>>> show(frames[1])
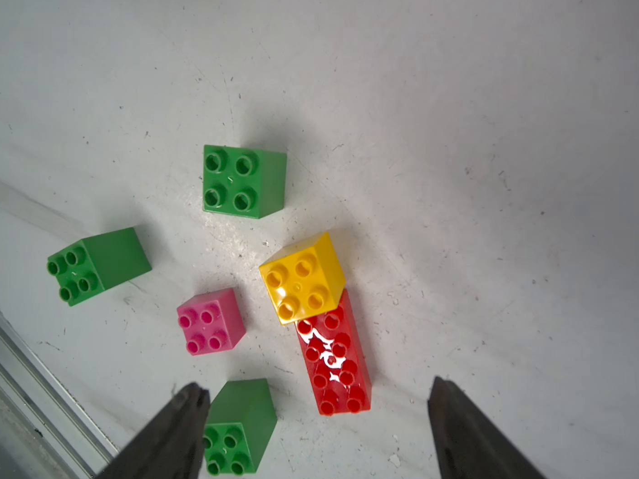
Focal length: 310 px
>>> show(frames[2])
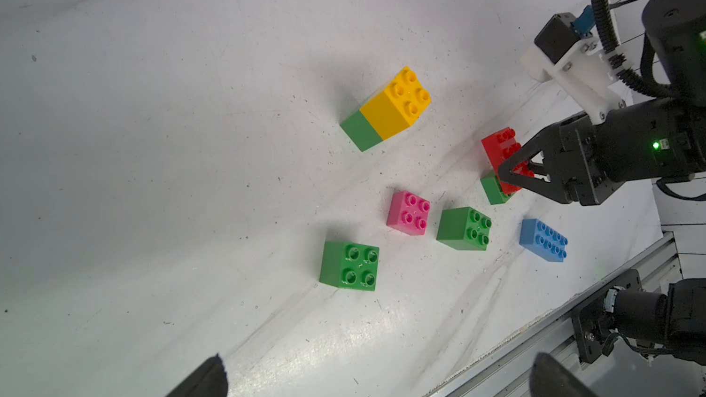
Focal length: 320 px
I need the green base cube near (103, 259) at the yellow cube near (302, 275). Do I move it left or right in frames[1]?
right
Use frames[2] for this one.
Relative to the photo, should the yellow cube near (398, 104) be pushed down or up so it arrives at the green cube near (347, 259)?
down
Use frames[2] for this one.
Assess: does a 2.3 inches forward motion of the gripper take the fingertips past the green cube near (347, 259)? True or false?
false
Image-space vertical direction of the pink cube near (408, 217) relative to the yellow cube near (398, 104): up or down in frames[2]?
down
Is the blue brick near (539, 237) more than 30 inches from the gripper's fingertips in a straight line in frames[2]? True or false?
false
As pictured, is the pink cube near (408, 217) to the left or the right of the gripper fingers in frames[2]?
right
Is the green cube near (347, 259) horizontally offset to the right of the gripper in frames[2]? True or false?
false
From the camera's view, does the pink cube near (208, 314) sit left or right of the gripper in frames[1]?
left
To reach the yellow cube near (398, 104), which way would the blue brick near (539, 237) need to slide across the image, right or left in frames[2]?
left
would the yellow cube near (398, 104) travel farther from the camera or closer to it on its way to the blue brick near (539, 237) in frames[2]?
farther
